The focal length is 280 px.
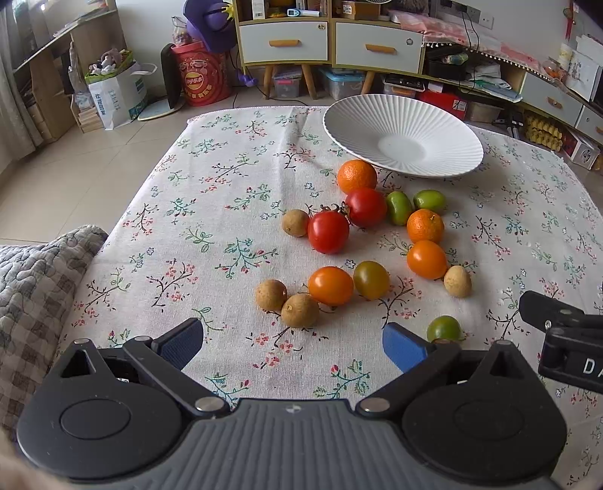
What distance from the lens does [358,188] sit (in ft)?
0.87

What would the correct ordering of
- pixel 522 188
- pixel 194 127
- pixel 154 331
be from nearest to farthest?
pixel 154 331 → pixel 522 188 → pixel 194 127

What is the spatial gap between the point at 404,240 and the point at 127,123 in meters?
1.56

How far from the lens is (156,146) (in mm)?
1006

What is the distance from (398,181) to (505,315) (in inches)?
7.32

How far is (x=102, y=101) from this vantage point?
103.4 centimetres

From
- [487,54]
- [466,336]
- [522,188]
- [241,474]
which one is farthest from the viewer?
[487,54]

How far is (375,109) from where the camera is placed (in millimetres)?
353

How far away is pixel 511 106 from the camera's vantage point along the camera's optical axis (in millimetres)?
877

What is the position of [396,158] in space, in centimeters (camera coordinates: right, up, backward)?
(12.7, 12.2, -31.4)

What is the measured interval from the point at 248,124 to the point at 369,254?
0.936 feet

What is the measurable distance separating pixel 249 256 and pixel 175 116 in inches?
48.84

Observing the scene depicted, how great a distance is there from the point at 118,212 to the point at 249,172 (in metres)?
0.73

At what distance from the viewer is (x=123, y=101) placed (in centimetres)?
108.8

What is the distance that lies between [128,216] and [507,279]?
0.43 meters

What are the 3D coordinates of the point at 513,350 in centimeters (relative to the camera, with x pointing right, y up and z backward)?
(7.9, -3.3, -7.3)

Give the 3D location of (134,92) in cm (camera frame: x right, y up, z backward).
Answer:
(-83.2, 86.7, -110.9)

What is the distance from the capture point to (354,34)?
81.7cm

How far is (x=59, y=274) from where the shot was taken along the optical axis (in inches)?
8.69

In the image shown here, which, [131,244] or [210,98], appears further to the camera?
[210,98]

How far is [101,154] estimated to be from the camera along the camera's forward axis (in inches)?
41.49

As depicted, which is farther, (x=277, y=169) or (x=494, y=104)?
(x=494, y=104)

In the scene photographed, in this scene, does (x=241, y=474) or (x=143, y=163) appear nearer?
(x=241, y=474)
